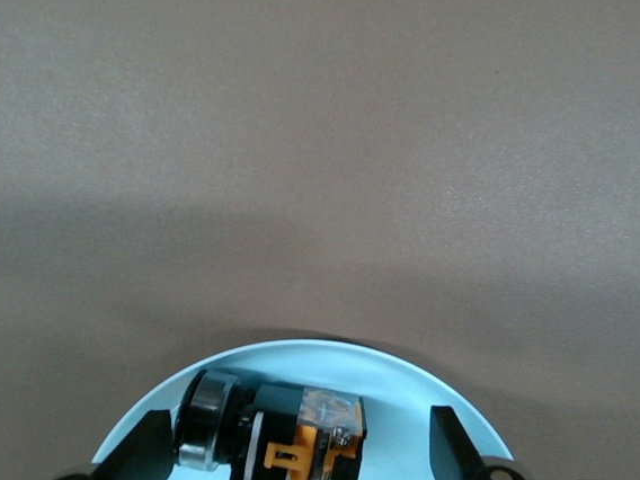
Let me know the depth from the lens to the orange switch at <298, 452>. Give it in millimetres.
149 mm
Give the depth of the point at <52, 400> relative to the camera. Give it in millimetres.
185 mm
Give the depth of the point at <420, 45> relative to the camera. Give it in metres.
0.173 m
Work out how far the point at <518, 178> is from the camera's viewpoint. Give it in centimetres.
17.5 cm
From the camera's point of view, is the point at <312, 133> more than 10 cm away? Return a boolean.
True
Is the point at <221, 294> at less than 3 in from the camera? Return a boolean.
False
